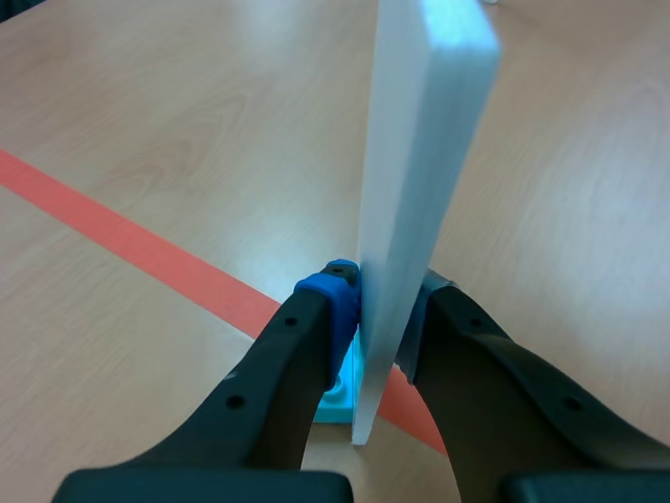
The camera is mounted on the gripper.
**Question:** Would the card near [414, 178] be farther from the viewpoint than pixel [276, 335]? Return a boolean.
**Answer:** False

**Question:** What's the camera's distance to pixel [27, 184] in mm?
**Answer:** 243 mm

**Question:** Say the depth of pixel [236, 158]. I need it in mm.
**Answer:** 240 mm

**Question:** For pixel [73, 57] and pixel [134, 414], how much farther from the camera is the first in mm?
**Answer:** 158 mm

